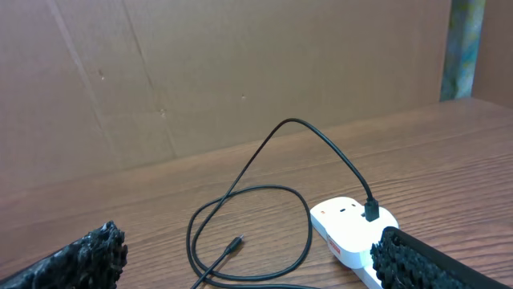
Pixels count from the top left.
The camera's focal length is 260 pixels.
Q: Where does the black plug seen at (371, 205) sit laterally compared with the fingertips, in centimetres? Tell me briefly.
A: Close to 11.4 cm right.
Q: What advance is still needed to bring the fingertips level with the black plug seen at (371, 205), in centimetres? Tell me briefly.
A: 13.5 cm along the approach axis.
